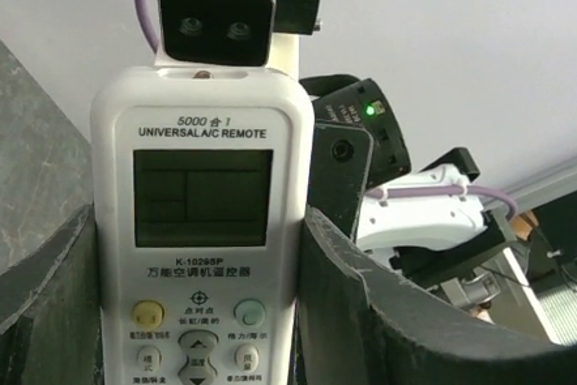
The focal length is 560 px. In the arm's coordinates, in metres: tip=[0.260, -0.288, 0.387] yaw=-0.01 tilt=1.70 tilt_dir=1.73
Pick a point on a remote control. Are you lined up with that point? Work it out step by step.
Remote control: at (202, 128)
Spot straight below the gripper: (201, 216)
Error right in the picture ≈ -0.024 m
Error up in the picture ≈ -0.002 m
Picture right, in the arm's axes = (cos(yaw), sin(yaw)) = (cos(-0.01), sin(-0.01)) = (1.000, -0.010)
Picture up, in the arm's axes = (-sin(yaw), cos(yaw)) = (0.010, 1.000)
Move = error right · picture right + error up · picture up = -0.024 · (1.000, -0.010) + (-0.002) · (0.010, 1.000) = (-0.024, -0.002) m
Target = tip + move = (0.260, -0.288) + (-0.024, -0.002) = (0.236, -0.290) m
Distance to move = √((-0.024)² + (-0.002)²) = 0.024 m
Lined up (within 0.02 m)? 0.024 ≥ 0.02, so no
